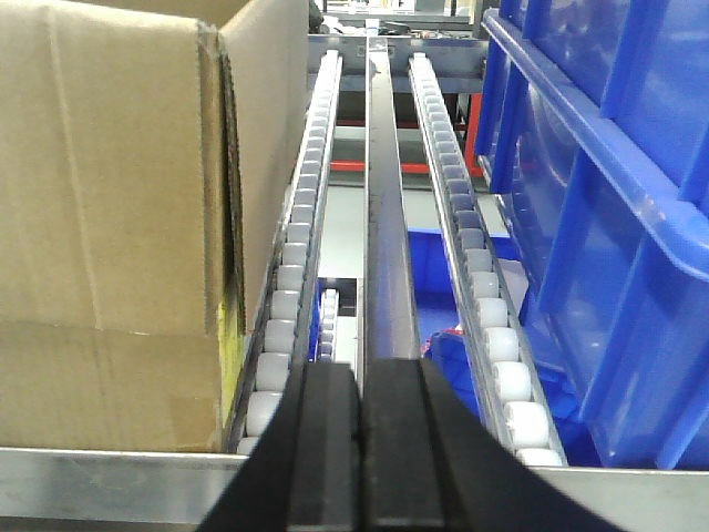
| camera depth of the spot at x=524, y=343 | 14.9 in |
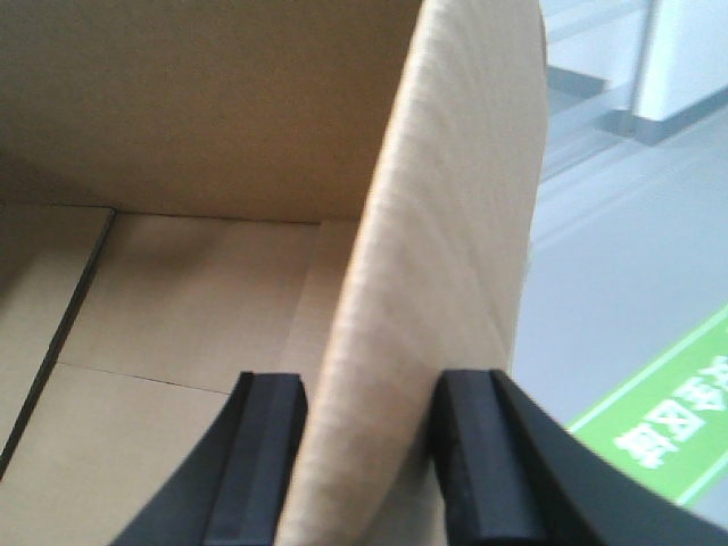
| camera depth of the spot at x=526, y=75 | 7.1 in |
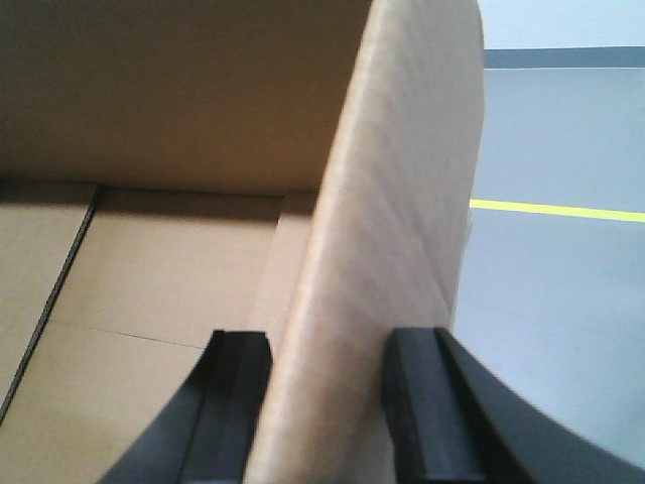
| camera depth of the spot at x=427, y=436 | 3.0 in |
